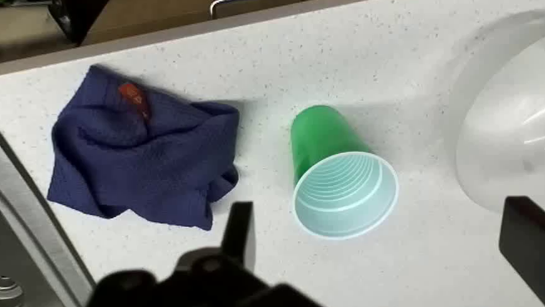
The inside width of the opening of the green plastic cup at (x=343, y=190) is 9 centimetres.
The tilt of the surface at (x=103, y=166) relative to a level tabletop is 24 degrees.
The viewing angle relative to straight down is 33 degrees.
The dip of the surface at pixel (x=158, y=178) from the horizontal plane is 10 degrees.
